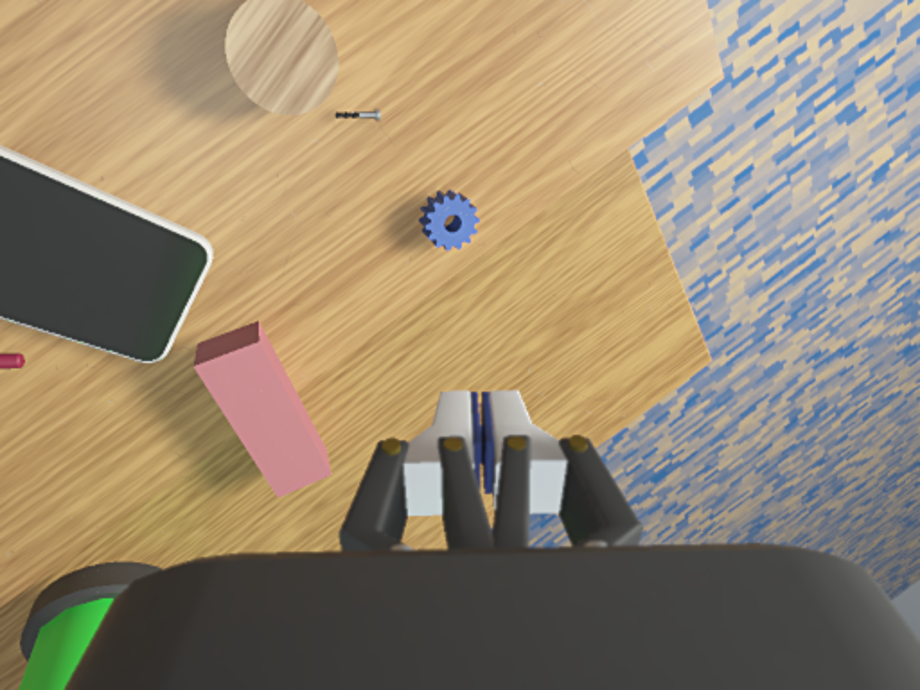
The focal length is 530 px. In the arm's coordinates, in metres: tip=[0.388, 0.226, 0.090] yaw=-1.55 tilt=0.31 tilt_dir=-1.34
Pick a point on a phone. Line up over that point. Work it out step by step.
Phone: at (92, 263)
Spot straight below the gripper: (372, 244)
Error right in the picture ≈ -0.131 m
Error up in the picture ≈ 0.009 m, ignoring height (the point only appears below the landing spot because of the viewpoint)
Picture right, in the arm's axes = (cos(yaw), sin(yaw)) = (cos(-1.55), sin(-1.55)) = (0.021, -1.000)
Picture up, in the arm's axes = (-sin(yaw), cos(yaw)) = (1.000, 0.021)
Move = error right · picture right + error up · picture up = -0.131 · (0.021, -1.000) + 0.009 · (1.000, 0.021) = (0.006, 0.131) m
Goal = tip + move = (0.388, 0.226) + (0.006, 0.131) = (0.394, 0.357) m
Length of the move = √(0.006² + 0.131²) = 0.131 m
Already lined up (within 0.02 m)? 0.131 ≥ 0.02, so no
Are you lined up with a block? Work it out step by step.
Block: at (263, 406)
Spot straight below the gripper: (372, 244)
Error right in the picture ≈ -0.072 m
Error up in the picture ≈ -0.075 m
Picture right, in the arm's axes = (cos(yaw), sin(yaw)) = (cos(-1.55), sin(-1.55)) = (0.021, -1.000)
Picture up, in the arm's axes = (-sin(yaw), cos(yaw)) = (1.000, 0.021)
Move = error right · picture right + error up · picture up = -0.072 · (0.021, -1.000) + (-0.075) · (1.000, 0.021) = (-0.077, 0.070) m
Goal = tip + move = (0.388, 0.226) + (-0.077, 0.070) = (0.311, 0.296) m
Length of the move = √((-0.077)² + 0.070²) = 0.104 m
Lined up (within 0.02 m)? 0.104 ≥ 0.02, so no
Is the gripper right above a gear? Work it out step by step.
Gear: at (455, 227)
Spot straight below the gripper: (372, 244)
Error right in the picture ≈ 0.045 m
Error up in the picture ≈ 0.008 m
Picture right, in the arm's axes = (cos(yaw), sin(yaw)) = (cos(-1.55), sin(-1.55)) = (0.021, -1.000)
Picture up, in the arm's axes = (-sin(yaw), cos(yaw)) = (1.000, 0.021)
Move = error right · picture right + error up · picture up = 0.045 · (0.021, -1.000) + 0.008 · (1.000, 0.021) = (0.009, -0.045) m
Goal = tip + move = (0.388, 0.226) + (0.009, -0.045) = (0.397, 0.181) m
Length of the move = √(0.009² + (-0.045)²) = 0.046 m
Lined up (within 0.02 m)? 0.046 ≥ 0.02, so no
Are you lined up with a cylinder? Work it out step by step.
Cylinder: at (283, 54)
Spot straight below the gripper: (372, 244)
Error right in the picture ≈ -0.034 m
Error up in the picture ≈ 0.093 m
Picture right, in the arm's axes = (cos(yaw), sin(yaw)) = (cos(-1.55), sin(-1.55)) = (0.021, -1.000)
Picture up, in the arm's axes = (-sin(yaw), cos(yaw)) = (1.000, 0.021)
Move = error right · picture right + error up · picture up = -0.034 · (0.021, -1.000) + 0.093 · (1.000, 0.021) = (0.092, 0.036) m
Goal = tip + move = (0.388, 0.226) + (0.092, 0.036) = (0.480, 0.262) m
Length of the move = √(0.092² + 0.036²) = 0.099 m
Lined up (within 0.02 m)? 0.099 ≥ 0.02, so no
